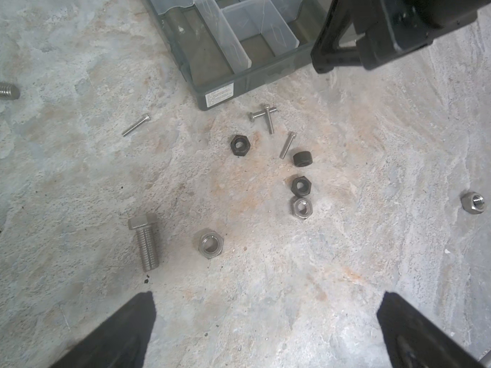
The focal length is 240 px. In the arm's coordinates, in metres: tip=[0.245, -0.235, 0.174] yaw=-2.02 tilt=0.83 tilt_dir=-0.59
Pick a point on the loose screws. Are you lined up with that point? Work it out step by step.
Loose screws: pixel (145, 240)
Going straight down, the gripper lands at: (241, 276)
Offset right in the picture ≈ -0.092 m
Offset up in the picture ≈ 0.031 m
Picture right, in the arm's axes = (cos(yaw), sin(yaw)) = (cos(-2.02), sin(-2.02)) = (-0.434, -0.901)
Picture up, in the arm's axes = (-sin(yaw), cos(yaw)) = (0.901, -0.434)
Move = offset right · picture right + offset up · picture up = -0.092 · (-0.434, -0.901) + 0.031 · (0.901, -0.434) = (0.068, 0.069) m
New position = tip + move = (0.245, -0.235) + (0.068, 0.069) = (0.313, -0.166) m
Length of the move = √(0.068² + 0.069²) = 0.097 m
Lined up (within 0.02 m)? 0.097 ≥ 0.02, so no
